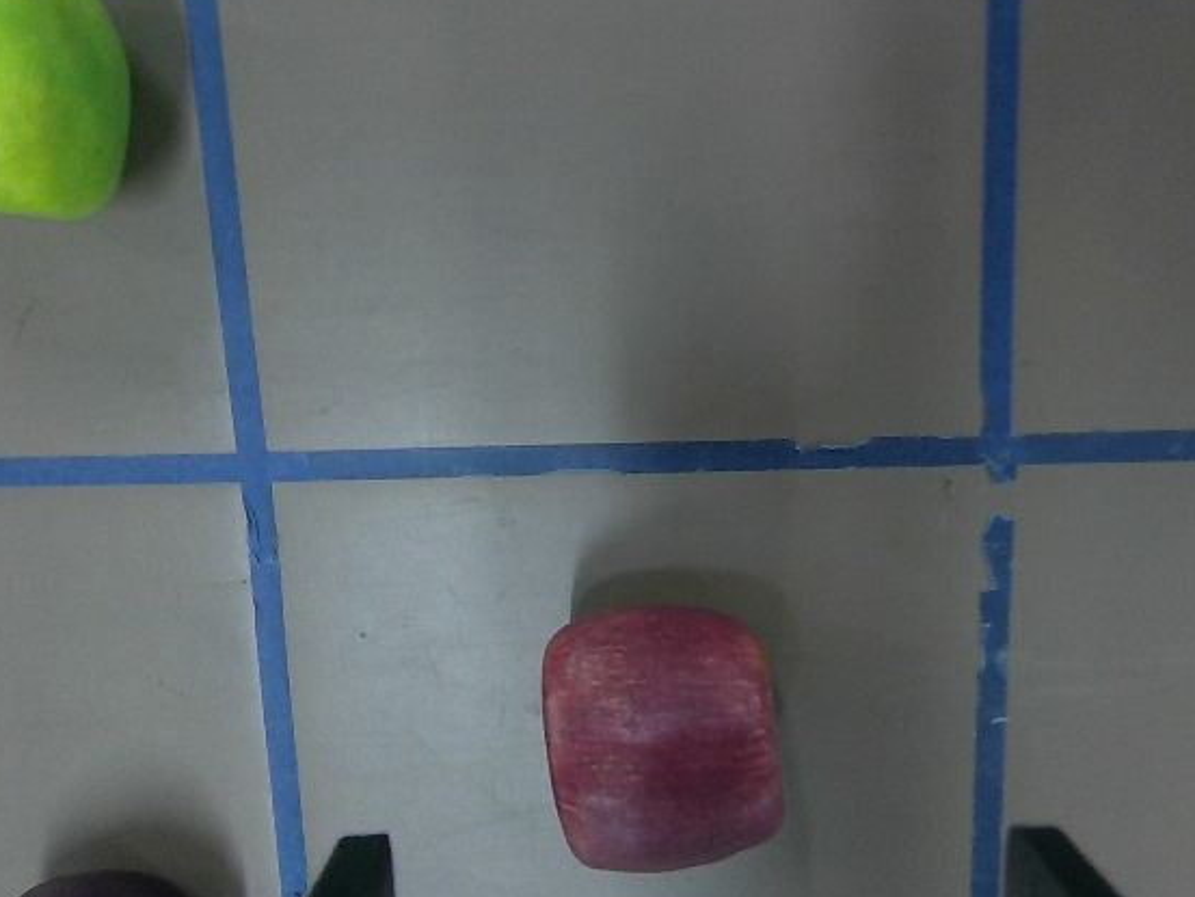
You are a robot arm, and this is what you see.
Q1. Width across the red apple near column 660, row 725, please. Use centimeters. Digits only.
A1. 6.2

